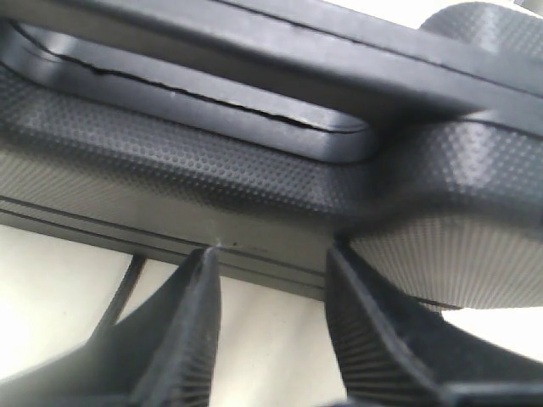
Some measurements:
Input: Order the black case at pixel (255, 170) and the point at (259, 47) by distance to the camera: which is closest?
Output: The point at (259, 47)
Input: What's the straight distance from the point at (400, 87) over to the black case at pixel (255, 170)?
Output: About 4.1 cm
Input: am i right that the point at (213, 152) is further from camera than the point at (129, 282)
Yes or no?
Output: No
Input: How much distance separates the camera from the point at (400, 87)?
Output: About 7.9 cm
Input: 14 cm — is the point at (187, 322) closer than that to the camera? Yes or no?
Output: Yes
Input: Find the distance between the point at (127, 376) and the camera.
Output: About 5.7 cm
